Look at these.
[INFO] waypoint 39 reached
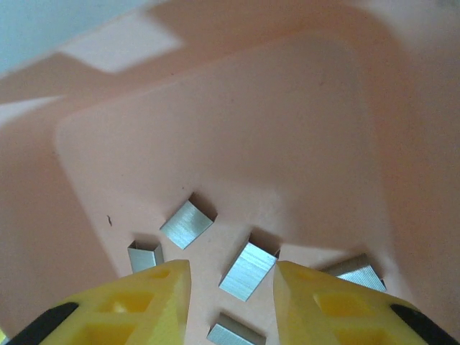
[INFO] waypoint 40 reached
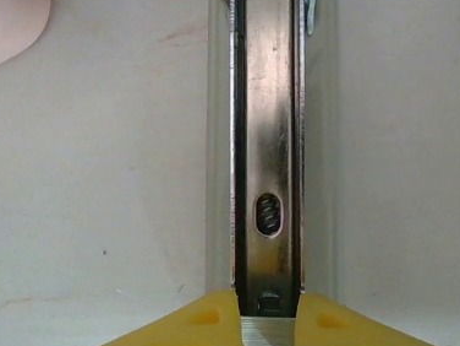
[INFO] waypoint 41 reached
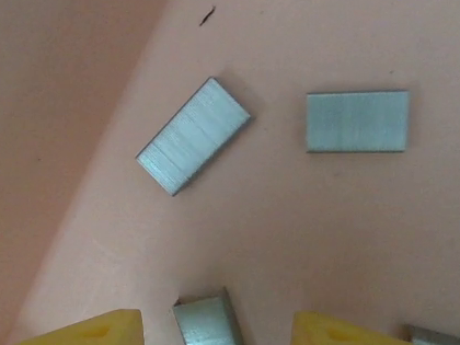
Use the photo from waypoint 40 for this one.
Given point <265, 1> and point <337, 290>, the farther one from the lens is point <337, 290>.
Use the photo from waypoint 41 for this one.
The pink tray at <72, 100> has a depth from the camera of 0.08 meters.
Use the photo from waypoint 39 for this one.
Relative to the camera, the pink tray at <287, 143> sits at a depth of 0.09 meters.
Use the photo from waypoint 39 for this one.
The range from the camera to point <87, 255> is 0.12 meters.
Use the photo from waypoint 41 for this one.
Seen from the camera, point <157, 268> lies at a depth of 0.11 meters.
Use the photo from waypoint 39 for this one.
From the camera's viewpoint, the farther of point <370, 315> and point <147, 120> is point <147, 120>.
